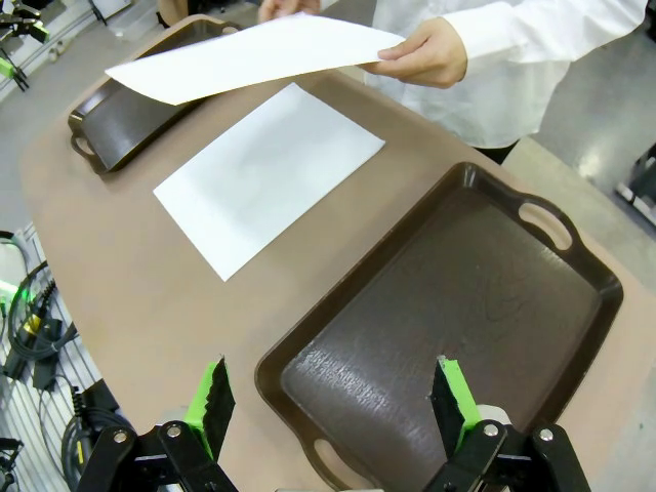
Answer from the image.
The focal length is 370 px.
Question: Now determine: the surface at (x=39, y=186) or the surface at (x=537, y=202), which is farther from the camera? Tell me briefly.
Answer: The surface at (x=39, y=186) sits farther back.

Question: Please verify whether the lens is less than 100cm from the surface at (x=503, y=109). (yes/no)
Answer: Yes.

Question: Between the surface at (x=503, y=109) and the surface at (x=188, y=226), what's the distance? [cm] Tell me briefly.
Answer: 52.9cm

Question: Which is more close to camera, the surface at (x=298, y=425) or the surface at (x=526, y=455)? Tell me briefly.
Answer: The closer one is the surface at (x=526, y=455).

